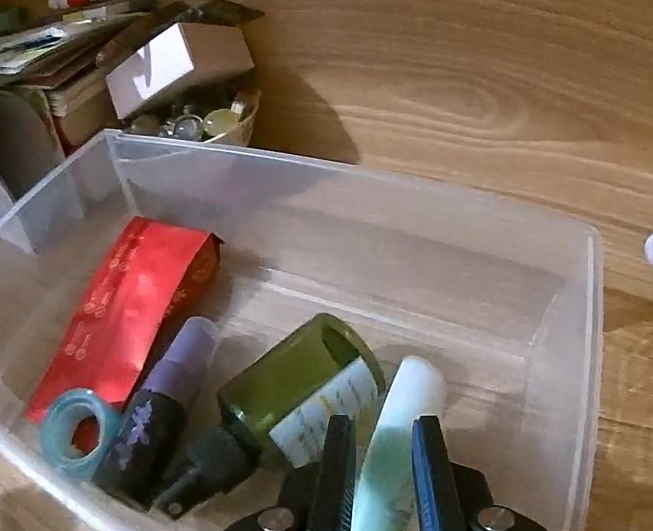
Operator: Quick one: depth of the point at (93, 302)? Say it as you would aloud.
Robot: nine inches
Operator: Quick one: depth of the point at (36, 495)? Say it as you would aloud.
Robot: six inches
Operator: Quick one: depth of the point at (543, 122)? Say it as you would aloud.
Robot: ten inches
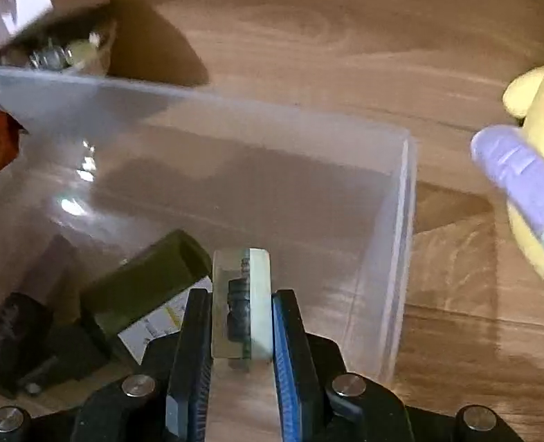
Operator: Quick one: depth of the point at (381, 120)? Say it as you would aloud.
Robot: twelve inches
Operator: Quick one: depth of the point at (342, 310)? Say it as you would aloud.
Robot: eight inches
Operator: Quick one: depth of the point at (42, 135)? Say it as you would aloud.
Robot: nine inches
